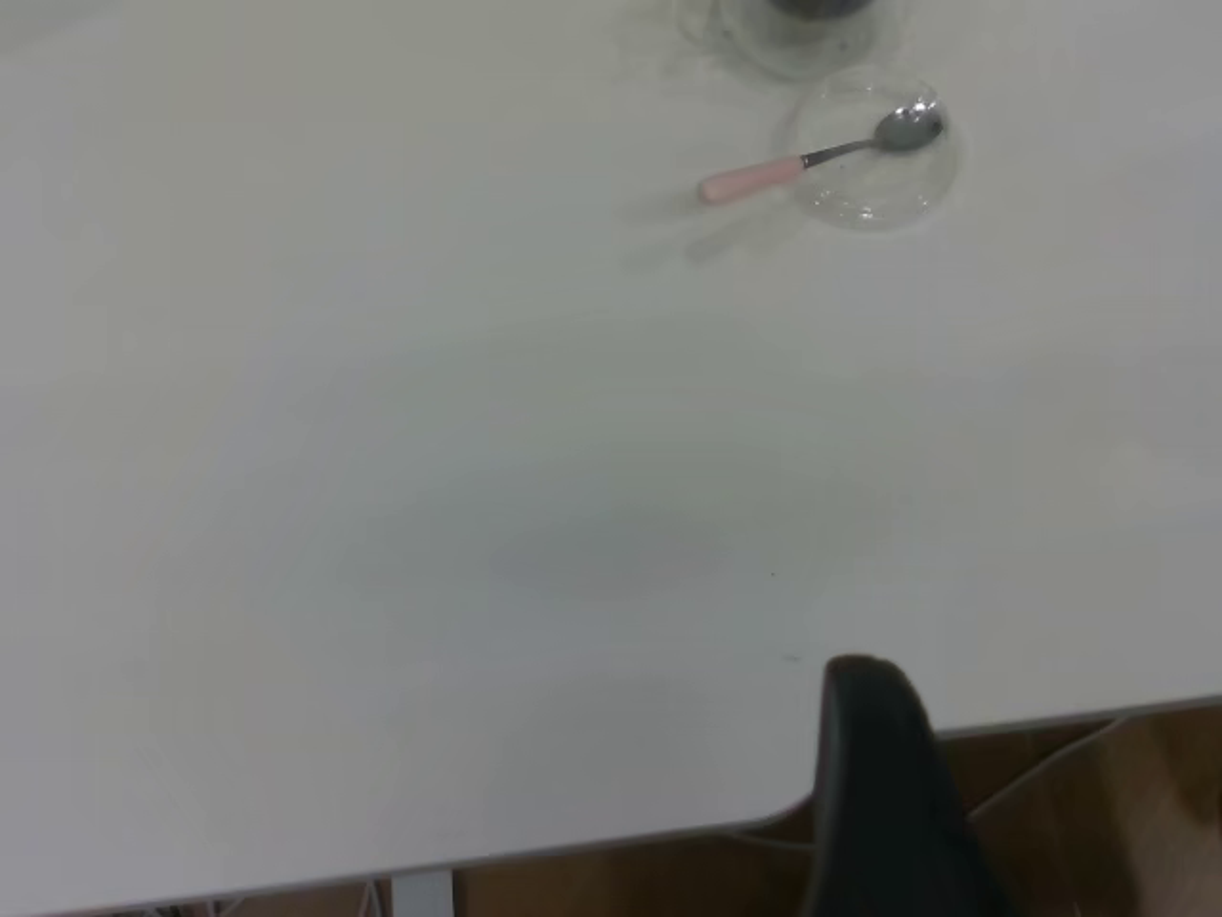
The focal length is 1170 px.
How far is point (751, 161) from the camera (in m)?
0.582
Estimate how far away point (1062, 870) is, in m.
1.220
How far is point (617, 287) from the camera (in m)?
0.551
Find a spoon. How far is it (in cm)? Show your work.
Pixel: (909, 128)
Edge pixels: (699, 186), (944, 119)
Apparent size = sqrt((944 - 699)^2 + (186 - 119)^2) = 254 px
Physical size ≈ 12.8 cm
Depth = focal length * physical size / apparent size = 1170 * 12.8 / 254 = 59.0 cm
